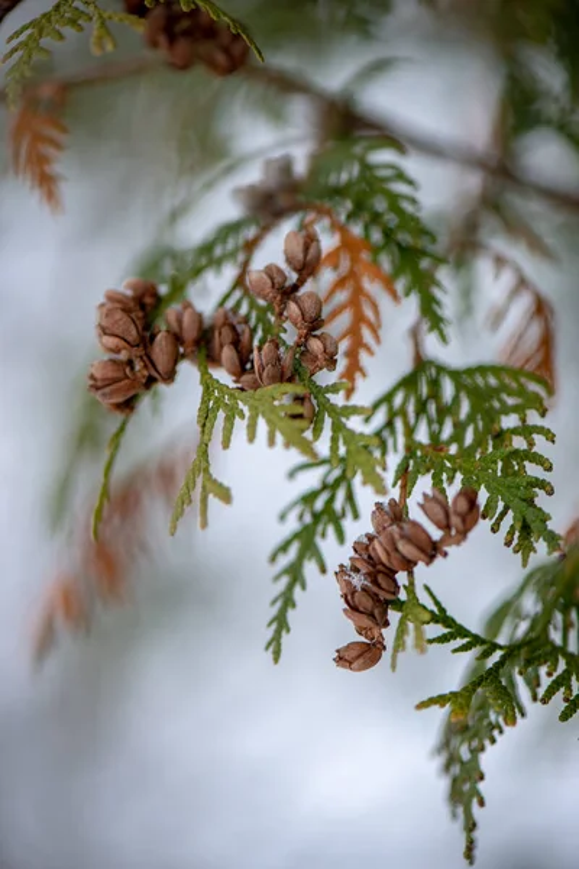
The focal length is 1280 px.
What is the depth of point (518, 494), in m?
0.200
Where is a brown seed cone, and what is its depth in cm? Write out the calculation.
Location: (230, 342)
Edge pixels: (225, 309), (236, 377)
Apparent span = √((236 − 225)² + (377 − 309)²) = 69 px
Physical span ≈ 1.2 cm
Depth = focal length × physical span ÷ apparent span = 1280 × 1.2 ÷ 69 = 22.3 cm
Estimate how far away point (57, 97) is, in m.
0.286
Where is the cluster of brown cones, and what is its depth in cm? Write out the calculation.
Location: (219, 336)
Edge pixels: (91, 365), (320, 310)
Apparent span = √((320 − 91)² + (365 − 310)²) = 236 px
Physical span ≈ 4.1 cm
Depth = focal length × physical span ÷ apparent span = 1280 × 4.1 ÷ 236 = 22.2 cm
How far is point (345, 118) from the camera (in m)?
0.301
